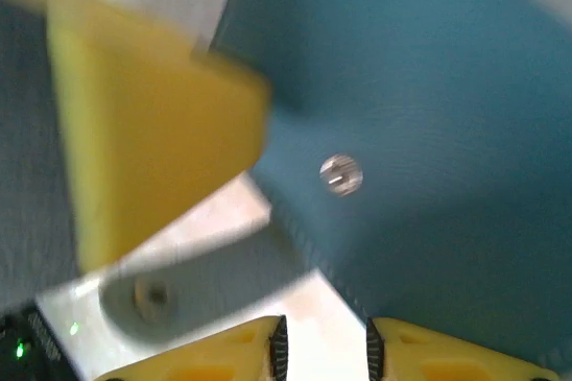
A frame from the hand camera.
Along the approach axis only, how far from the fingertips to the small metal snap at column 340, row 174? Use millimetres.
14 mm

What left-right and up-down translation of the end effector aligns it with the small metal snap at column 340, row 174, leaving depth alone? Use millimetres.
right: 3 mm, then up: 34 mm

